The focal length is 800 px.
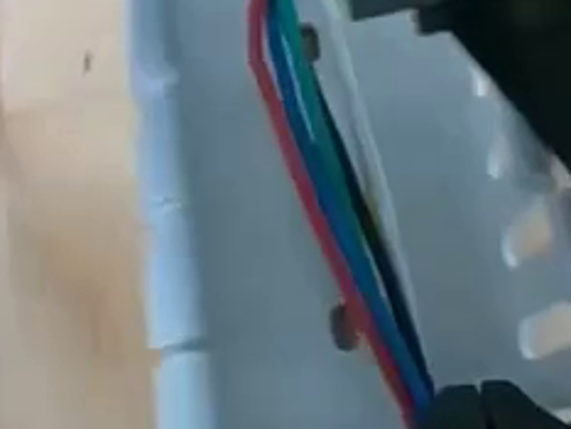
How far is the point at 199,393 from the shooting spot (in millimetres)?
119

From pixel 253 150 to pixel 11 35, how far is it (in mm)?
41

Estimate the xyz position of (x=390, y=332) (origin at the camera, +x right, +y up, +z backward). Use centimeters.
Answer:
(1.6, -1.8, -11.7)

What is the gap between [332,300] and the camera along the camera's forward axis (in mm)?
125

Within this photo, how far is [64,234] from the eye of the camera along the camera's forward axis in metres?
0.12

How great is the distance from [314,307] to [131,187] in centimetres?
3.4

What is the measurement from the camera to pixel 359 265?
0.12 meters

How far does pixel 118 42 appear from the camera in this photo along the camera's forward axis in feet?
0.44

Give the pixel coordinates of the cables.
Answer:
[327, 216]

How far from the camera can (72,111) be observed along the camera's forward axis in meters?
0.13

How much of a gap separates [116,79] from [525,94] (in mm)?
76

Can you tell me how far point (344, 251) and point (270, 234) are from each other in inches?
0.49

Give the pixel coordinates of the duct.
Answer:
[185, 194]

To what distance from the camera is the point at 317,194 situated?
12.3 cm

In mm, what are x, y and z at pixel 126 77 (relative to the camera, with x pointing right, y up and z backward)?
(-24, 21, -132)

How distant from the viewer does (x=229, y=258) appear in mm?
124
